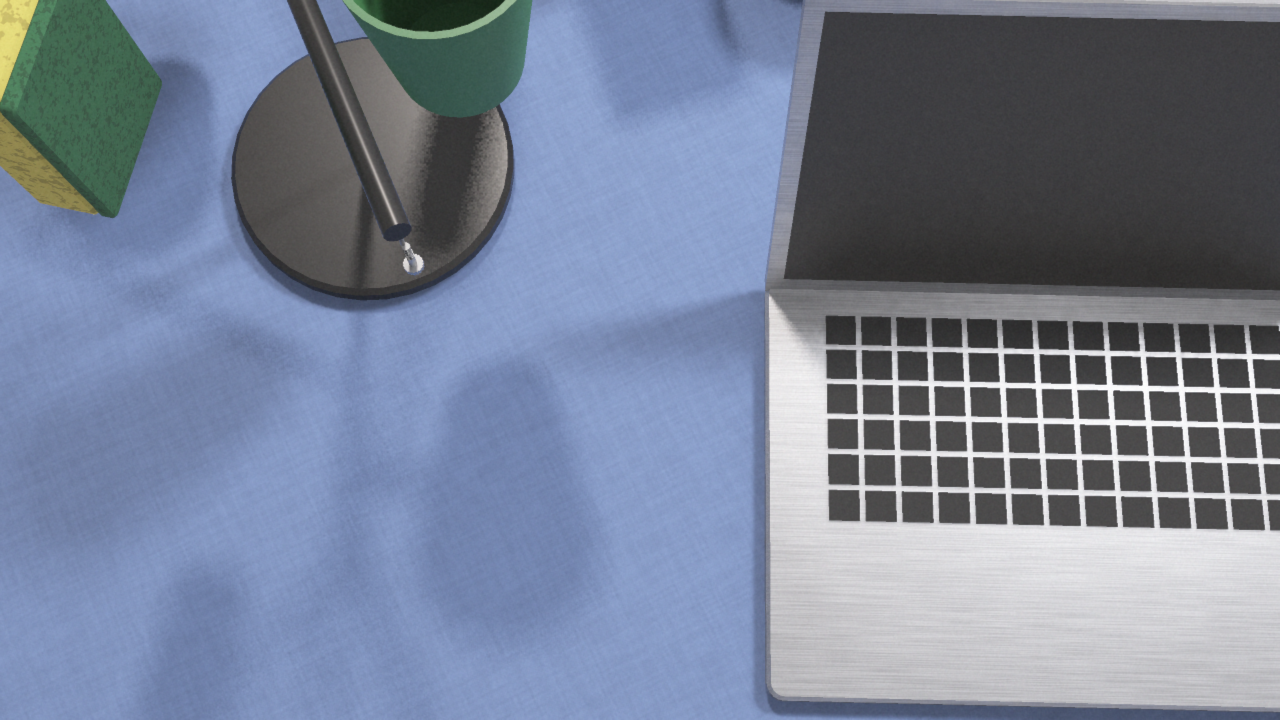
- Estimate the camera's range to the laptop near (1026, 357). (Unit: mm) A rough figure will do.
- around 743mm
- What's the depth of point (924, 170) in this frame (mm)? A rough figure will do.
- around 677mm
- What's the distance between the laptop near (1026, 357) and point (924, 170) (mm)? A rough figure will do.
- around 132mm
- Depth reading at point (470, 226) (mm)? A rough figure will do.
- around 761mm
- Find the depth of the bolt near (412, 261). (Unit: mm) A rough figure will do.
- around 487mm
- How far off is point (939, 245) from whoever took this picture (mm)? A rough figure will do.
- around 722mm
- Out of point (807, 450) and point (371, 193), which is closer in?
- point (371, 193)
